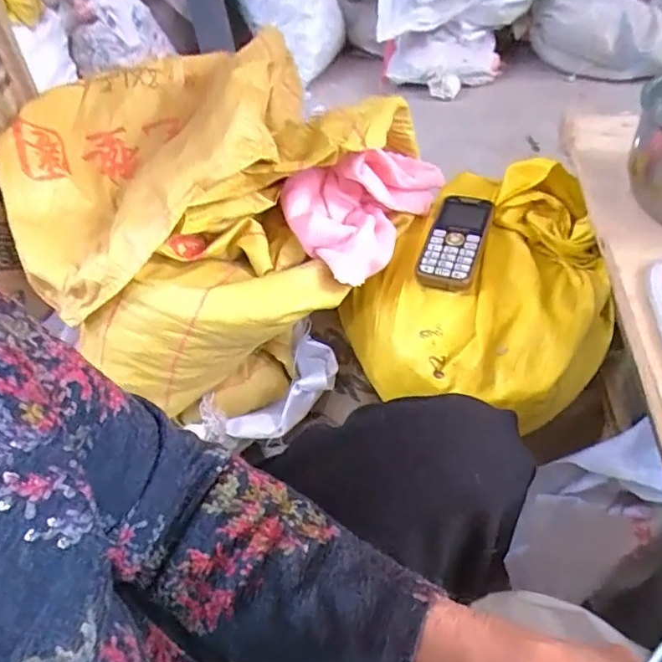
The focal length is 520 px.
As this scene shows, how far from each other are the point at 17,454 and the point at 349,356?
41.3 cm

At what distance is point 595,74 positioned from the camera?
1.823 m

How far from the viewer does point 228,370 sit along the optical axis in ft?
1.938

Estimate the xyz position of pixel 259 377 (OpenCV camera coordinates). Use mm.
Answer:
(-85, 56, 628)

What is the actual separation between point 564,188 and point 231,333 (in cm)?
38.1

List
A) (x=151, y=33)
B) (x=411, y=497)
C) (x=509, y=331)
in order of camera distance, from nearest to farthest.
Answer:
(x=411, y=497) → (x=509, y=331) → (x=151, y=33)

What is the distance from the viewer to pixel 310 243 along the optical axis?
53.6 cm

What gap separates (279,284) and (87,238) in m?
0.206

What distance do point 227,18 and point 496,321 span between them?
4.968ft

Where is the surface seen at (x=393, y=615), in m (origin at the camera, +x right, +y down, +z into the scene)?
(0.032, 0.143, 0.257)

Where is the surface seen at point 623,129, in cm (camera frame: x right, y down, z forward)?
(33.9, -23.3, 60.1)

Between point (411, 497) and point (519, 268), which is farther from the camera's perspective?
point (519, 268)

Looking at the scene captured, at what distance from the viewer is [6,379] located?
213 millimetres

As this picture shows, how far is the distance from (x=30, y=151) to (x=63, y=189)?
45mm

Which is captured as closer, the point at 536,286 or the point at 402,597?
the point at 402,597

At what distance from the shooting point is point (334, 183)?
56.6 cm

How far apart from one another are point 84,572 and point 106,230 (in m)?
0.409

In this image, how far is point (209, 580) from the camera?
0.993 feet

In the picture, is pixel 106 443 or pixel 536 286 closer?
pixel 106 443

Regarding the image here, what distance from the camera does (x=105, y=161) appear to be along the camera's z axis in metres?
0.593

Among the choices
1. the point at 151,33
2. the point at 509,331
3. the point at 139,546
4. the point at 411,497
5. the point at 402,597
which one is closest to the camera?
the point at 402,597

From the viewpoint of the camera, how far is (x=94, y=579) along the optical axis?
226 millimetres

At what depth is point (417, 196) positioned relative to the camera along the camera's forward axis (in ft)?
1.923
